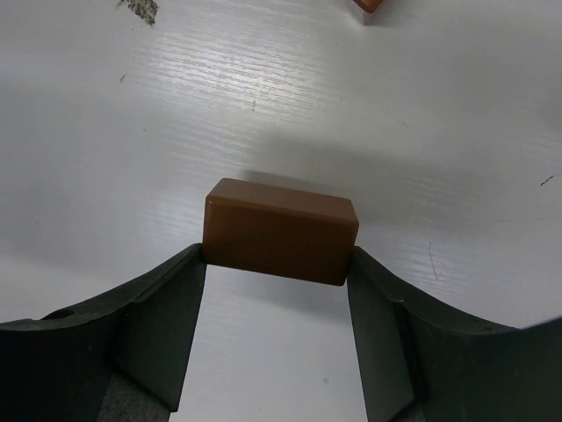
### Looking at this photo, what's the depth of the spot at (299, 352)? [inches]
About 8.1 in from the camera.

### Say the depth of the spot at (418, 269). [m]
About 0.177 m from the camera.

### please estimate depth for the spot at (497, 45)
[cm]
It's 13.9 cm away.

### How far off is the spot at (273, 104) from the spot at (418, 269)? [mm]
Roughly 110 mm in a straight line.

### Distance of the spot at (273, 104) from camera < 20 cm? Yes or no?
Yes.

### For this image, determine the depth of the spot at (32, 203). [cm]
Approximately 19.6 cm.

